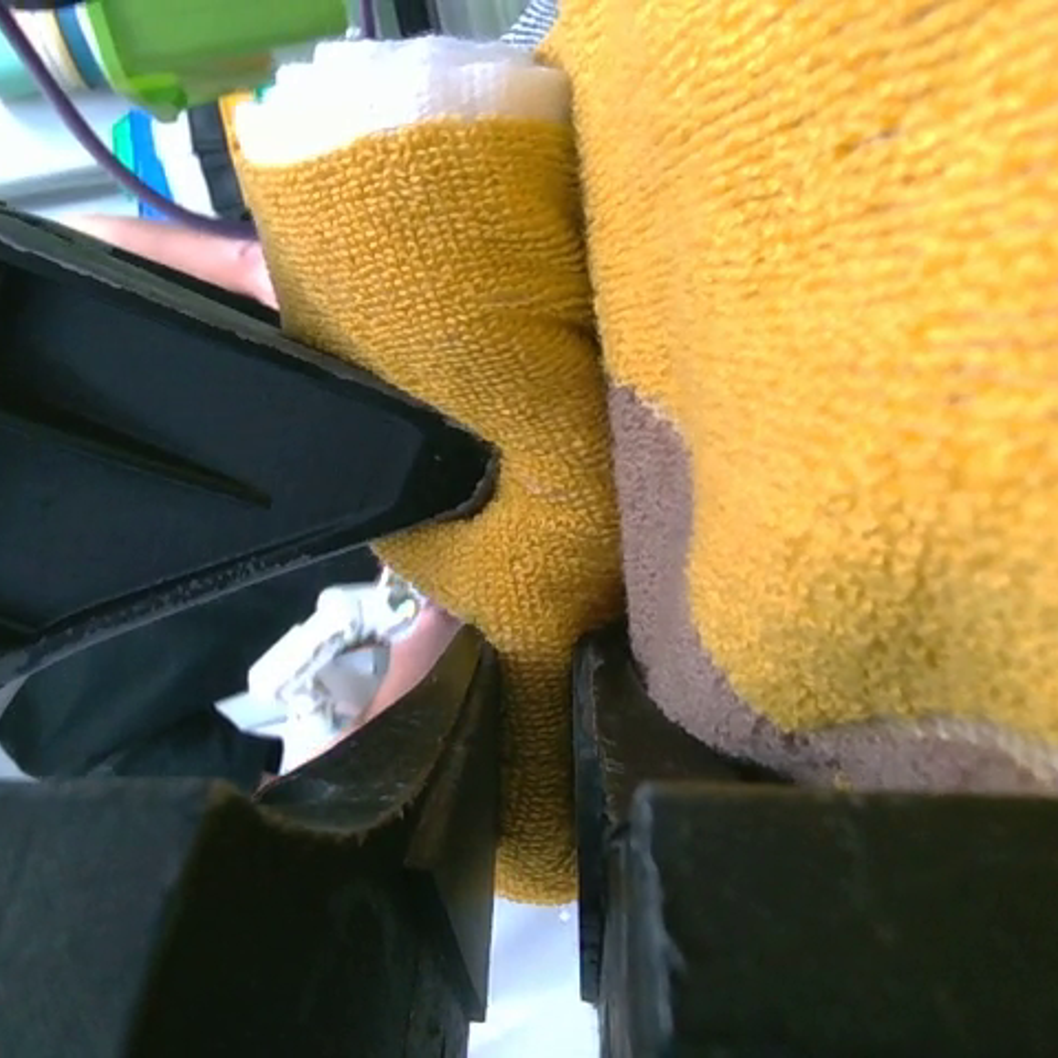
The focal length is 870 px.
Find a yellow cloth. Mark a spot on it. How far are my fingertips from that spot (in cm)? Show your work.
Where the fingertips would meet: pixel (539, 632), depth ≈ 14.9 cm
Yellow cloth: pixel (424, 247), depth ≈ 11.4 cm
Ahead = object depth - fingertip depth = 11.4 - 14.9 = -3.5 cm
Right of the fingertips ≈ -1.4 cm
Down from the fingertips ≈ -5.5 cm
Total distance = √(ahead² + right² + down²) = √((-3.5)² + (-1.4)² + (-5.5)²) = 6.7 cm
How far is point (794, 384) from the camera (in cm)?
7.1
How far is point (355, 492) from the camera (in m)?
0.132
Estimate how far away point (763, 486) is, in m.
0.077
